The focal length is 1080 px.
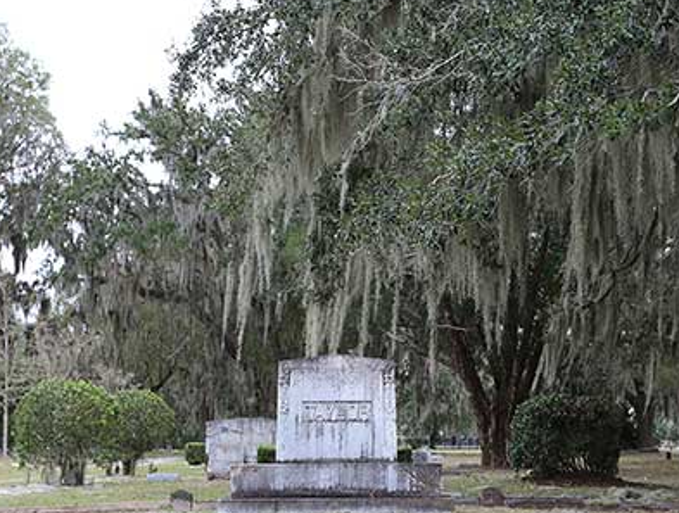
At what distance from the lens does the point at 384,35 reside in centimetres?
1088

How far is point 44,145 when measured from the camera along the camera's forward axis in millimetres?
26810

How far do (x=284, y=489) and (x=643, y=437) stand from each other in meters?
29.9

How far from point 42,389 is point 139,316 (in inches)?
361

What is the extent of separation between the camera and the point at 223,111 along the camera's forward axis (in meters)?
19.3

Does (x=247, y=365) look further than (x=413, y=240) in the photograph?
Yes

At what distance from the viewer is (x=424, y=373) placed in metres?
27.5

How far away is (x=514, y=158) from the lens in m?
7.96

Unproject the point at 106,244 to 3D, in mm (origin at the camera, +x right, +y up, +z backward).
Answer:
(-4403, 228, -20272)

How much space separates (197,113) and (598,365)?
874cm

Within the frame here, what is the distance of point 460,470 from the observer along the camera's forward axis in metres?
21.5

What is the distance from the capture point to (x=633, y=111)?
7.38 m

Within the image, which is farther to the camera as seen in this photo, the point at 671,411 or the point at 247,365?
the point at 671,411

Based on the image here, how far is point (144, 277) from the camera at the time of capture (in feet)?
75.1

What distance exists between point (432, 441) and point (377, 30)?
134 feet

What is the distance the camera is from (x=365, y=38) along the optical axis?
1130 cm

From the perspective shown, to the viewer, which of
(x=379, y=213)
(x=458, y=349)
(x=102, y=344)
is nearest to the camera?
(x=379, y=213)

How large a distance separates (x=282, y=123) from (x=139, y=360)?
2057cm

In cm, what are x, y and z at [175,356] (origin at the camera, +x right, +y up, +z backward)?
(-473, -289, -3100)

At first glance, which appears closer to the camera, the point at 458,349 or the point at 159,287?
the point at 458,349

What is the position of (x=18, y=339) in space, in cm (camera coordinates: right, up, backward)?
(-895, -231, -2991)

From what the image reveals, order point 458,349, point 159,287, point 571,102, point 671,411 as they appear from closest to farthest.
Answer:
point 571,102 < point 458,349 < point 159,287 < point 671,411

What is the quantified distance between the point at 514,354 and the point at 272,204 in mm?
7092
